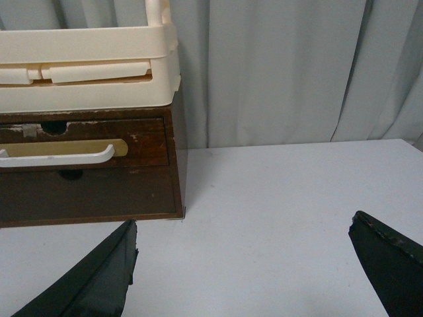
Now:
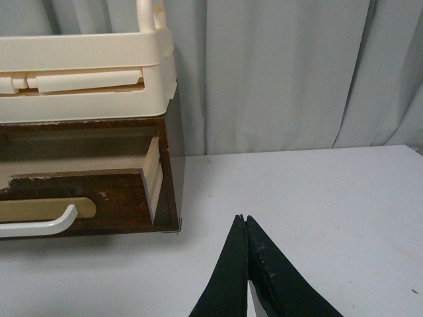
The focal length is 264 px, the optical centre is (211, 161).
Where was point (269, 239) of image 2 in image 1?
on the gripper
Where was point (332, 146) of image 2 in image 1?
[331, 140]
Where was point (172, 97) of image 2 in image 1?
[177, 89]
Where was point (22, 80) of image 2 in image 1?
[36, 71]
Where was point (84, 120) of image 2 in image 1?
[95, 110]
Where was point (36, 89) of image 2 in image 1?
[50, 80]
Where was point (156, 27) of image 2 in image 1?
[163, 22]
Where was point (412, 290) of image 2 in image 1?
hidden
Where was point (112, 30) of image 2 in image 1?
[119, 26]
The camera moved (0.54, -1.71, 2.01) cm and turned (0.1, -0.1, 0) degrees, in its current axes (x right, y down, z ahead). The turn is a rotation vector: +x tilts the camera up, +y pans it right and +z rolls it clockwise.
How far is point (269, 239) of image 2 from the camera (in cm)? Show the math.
Same point in image 1: it moves with the camera, so can't triangulate
Depth ≈ 8.4 cm
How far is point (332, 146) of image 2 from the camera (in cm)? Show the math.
Same point in image 1: (331, 140)
Lens distortion: small
With the camera's turn undone = (331, 140) rotated by (-0.1, 0.1, 0) degrees = (332, 140)
Parallax in y = 140 - 146 = -6 px, too small to triangulate
Depth ≈ 69.5 cm
